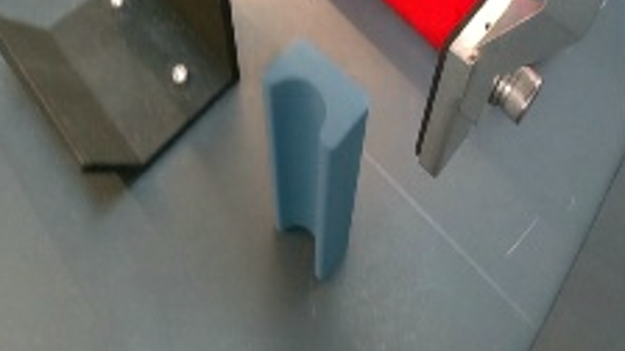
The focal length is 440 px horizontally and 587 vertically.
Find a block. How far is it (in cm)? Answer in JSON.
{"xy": [308, 110], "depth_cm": 17.9}
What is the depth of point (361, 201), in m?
0.26
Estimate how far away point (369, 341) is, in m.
0.22
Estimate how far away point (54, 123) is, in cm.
23.3
